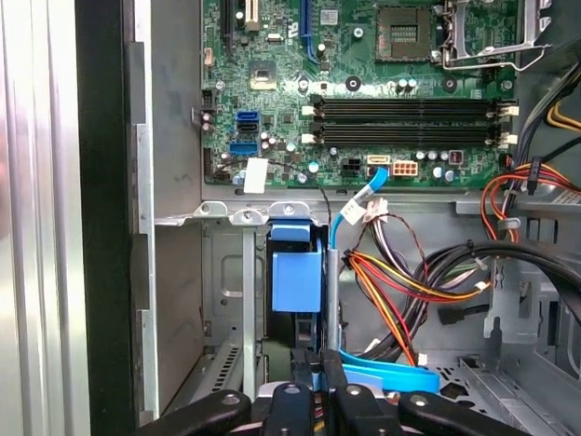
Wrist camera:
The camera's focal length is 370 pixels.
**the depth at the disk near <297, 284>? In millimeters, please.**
161

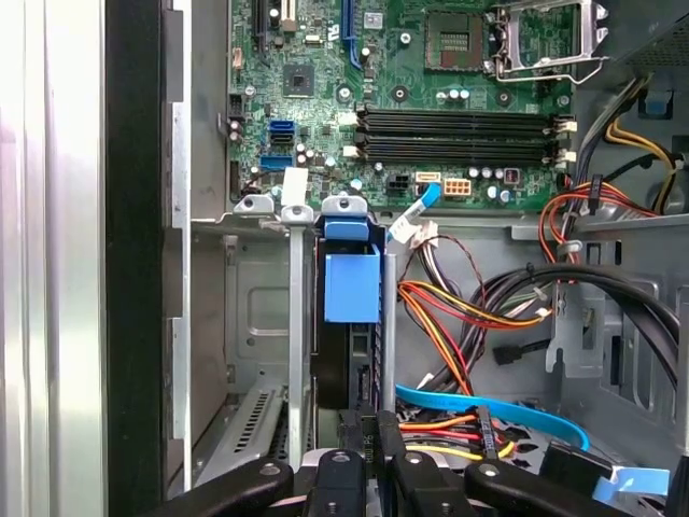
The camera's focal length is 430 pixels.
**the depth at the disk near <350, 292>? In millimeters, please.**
166

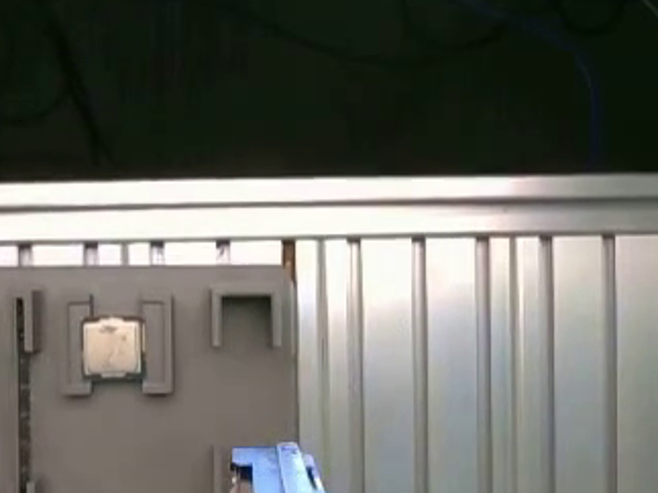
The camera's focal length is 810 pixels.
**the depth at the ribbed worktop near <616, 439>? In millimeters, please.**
506

